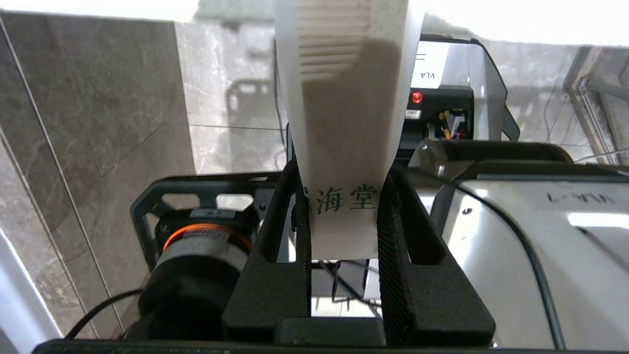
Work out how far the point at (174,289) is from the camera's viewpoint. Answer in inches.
9.4 in
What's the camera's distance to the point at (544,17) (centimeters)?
10.3 cm
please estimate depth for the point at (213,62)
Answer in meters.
0.945 m
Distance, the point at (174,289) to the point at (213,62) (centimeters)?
85.0 cm
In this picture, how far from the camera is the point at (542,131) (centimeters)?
106.3 cm
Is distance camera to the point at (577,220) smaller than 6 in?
No
